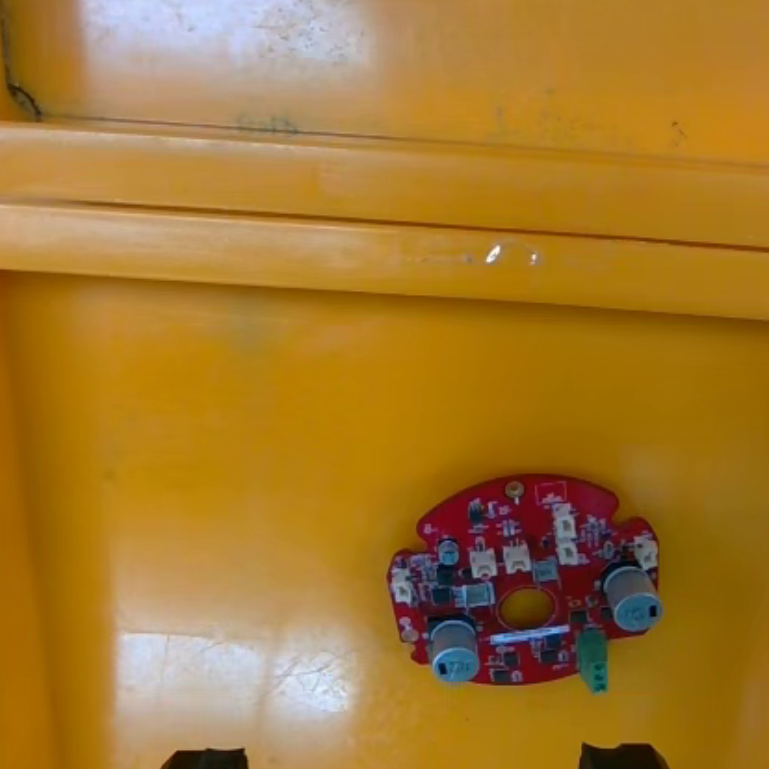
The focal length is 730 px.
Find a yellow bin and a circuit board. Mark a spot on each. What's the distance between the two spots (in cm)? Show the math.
Yellow bin: pixel (270, 223), depth: about 15.8 cm
Circuit board: pixel (478, 558), depth: about 24.5 cm
Offset in the image plane: about 10.2 cm
Depth offset = 24.5 - 15.8 = 8.7 cm
Straight-line distance = sqrt(offset in the image plane^2 + depth offset^2) = sqrt(10.2^2 + 8.7^2) = 13.4 cm
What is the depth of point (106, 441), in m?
0.241
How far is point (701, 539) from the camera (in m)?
0.256
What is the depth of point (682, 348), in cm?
23.4
